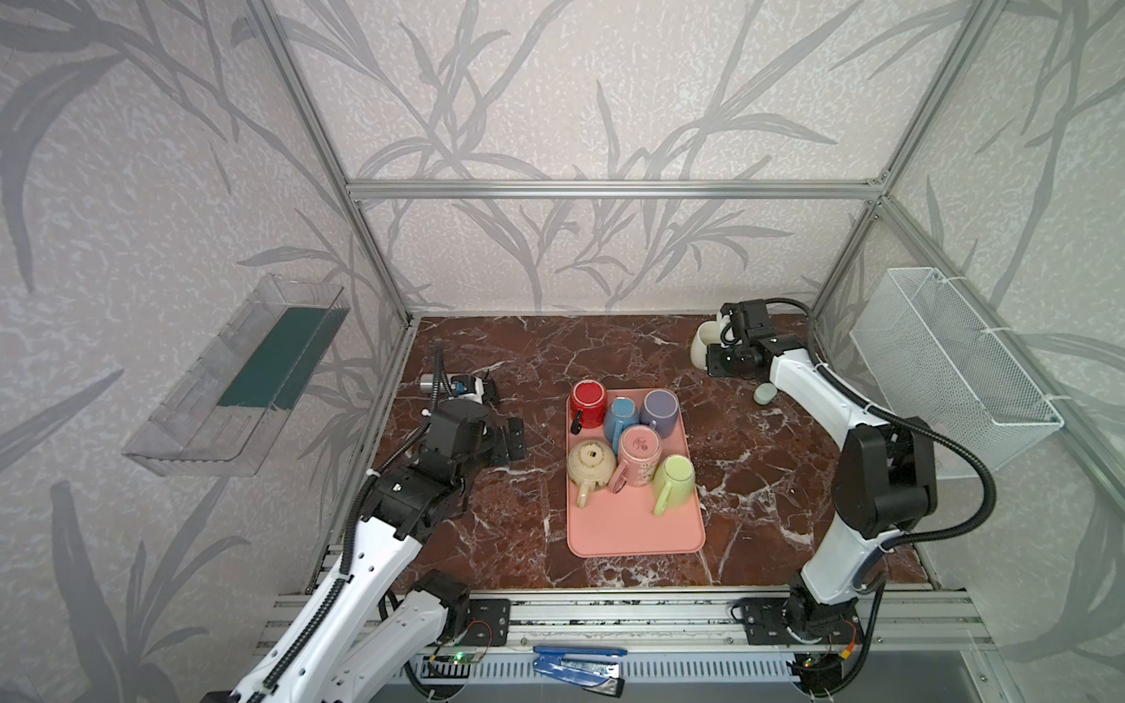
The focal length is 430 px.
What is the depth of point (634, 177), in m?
0.974
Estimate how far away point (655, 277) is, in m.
1.198
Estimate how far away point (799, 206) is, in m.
1.032
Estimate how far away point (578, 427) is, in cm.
99.0
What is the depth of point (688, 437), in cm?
99.4
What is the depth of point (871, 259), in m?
1.049
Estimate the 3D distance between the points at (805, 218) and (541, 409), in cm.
79.9
